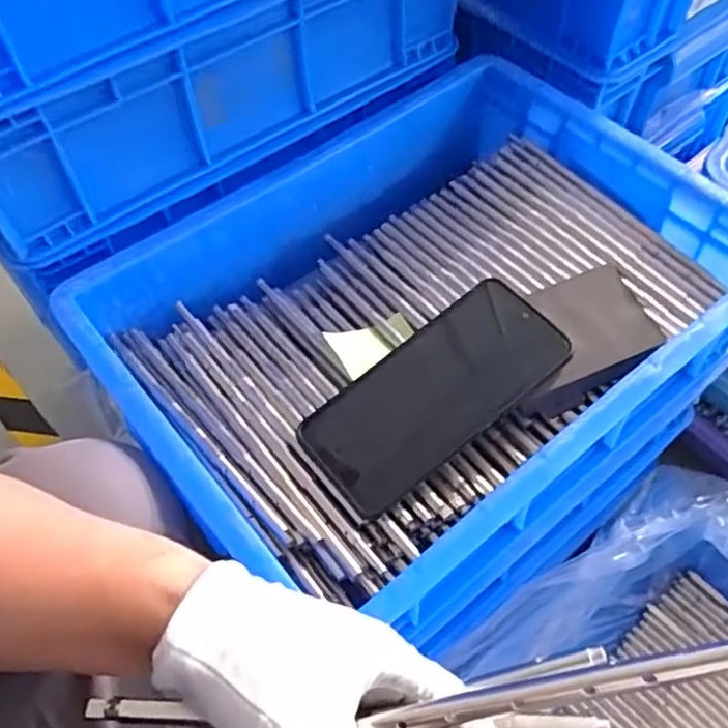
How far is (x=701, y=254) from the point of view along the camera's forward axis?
1.611 ft

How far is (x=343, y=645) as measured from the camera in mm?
251

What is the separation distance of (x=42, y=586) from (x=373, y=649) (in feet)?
0.420

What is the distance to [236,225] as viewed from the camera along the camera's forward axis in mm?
494

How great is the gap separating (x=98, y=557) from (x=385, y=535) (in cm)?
17.3

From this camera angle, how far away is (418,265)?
1.634ft

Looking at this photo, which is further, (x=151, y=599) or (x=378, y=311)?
(x=378, y=311)

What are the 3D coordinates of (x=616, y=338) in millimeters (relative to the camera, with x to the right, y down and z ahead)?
(156, -16, 417)

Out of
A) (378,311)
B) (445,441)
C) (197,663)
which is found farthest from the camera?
(378,311)

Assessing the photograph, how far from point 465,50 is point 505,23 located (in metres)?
0.039

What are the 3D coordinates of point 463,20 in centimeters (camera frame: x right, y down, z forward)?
(8.3, -28.7, 58.1)

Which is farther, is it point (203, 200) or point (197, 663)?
point (203, 200)

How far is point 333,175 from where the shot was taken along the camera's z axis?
529mm

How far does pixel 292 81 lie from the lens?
1.682 feet

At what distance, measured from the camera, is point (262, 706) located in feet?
0.748

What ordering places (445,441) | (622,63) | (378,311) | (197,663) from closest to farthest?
(197,663) → (445,441) → (378,311) → (622,63)

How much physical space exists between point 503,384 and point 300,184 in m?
0.226

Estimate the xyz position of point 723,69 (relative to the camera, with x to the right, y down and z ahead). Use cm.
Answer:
(35.8, -29.2, 68.4)

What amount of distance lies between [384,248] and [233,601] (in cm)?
31.7

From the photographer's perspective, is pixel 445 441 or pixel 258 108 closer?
pixel 445 441

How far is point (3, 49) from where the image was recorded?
1.226 feet

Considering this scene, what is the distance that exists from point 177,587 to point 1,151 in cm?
29.0

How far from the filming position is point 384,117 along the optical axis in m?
0.535
